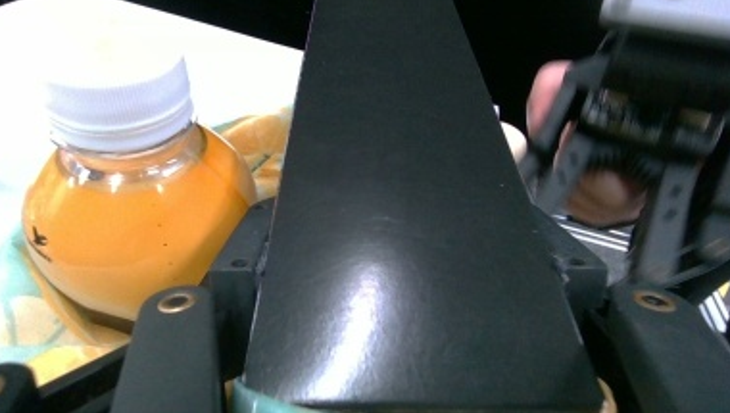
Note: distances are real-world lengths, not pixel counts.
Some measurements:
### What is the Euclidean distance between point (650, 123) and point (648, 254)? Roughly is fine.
55 mm

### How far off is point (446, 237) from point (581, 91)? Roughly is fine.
145 mm

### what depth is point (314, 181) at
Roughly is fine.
85 mm

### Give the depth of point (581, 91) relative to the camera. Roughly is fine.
185 mm

